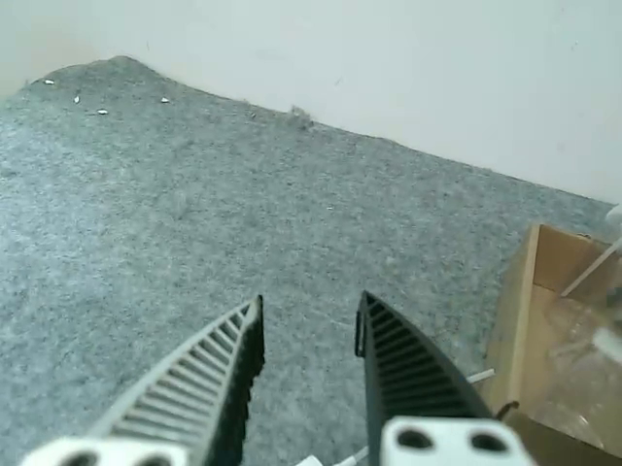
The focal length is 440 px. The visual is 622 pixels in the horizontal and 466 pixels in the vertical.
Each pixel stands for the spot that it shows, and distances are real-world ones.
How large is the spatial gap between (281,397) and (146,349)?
0.079 metres

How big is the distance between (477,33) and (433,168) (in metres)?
0.135

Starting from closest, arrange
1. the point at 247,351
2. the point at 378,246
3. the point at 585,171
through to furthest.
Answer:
the point at 247,351, the point at 378,246, the point at 585,171

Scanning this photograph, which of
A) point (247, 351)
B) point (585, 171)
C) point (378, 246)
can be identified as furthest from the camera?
point (585, 171)

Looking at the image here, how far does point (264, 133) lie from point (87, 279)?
0.199m

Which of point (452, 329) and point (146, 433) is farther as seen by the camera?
point (452, 329)

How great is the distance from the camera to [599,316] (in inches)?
11.13

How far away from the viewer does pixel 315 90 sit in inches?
19.77

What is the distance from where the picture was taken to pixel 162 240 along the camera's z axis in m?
0.298

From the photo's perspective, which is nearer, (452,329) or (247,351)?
(247,351)

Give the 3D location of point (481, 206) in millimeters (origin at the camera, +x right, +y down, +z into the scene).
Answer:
(138, -24, 352)

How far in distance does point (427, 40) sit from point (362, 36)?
66mm

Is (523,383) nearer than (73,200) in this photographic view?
Yes

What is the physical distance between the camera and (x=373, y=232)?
320mm

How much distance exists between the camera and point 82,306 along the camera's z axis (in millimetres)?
257

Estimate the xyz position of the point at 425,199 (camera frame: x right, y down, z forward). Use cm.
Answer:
(9.3, -3.0, 35.2)

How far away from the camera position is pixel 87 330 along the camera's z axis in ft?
0.810

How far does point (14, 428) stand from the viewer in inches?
8.17

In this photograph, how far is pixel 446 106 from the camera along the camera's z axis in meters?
0.455

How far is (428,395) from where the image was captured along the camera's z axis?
0.291 feet

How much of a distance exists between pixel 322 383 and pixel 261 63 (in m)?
0.397

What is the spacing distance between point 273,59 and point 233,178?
218 mm

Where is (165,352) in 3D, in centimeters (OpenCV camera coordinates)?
(-7.8, 6.4, 24.1)
